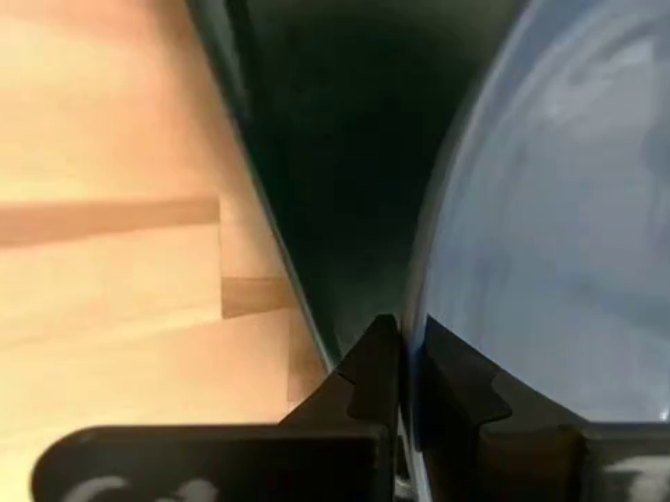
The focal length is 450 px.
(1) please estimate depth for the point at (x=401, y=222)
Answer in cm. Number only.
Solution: 19.7
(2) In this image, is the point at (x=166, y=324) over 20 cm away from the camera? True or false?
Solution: false
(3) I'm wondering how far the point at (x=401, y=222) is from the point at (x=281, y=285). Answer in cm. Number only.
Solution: 6.0
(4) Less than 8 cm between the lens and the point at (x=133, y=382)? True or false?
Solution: false
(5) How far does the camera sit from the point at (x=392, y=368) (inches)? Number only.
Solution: 3.0
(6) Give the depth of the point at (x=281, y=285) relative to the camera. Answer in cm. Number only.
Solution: 17.4
